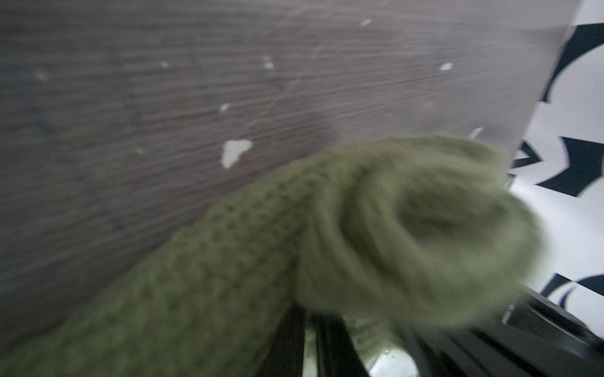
Q: quick check: point (x=158, y=130) or point (x=505, y=17) closer to cam?
A: point (x=158, y=130)
Q: quick check: point (x=302, y=92) or point (x=418, y=77) closer to cam?
A: point (x=302, y=92)
Q: Along the viewing direction, how far away is point (x=326, y=330)?
A: 0.070 m
Q: distance from point (x=194, y=209) to point (x=158, y=130)?
A: 0.024 m
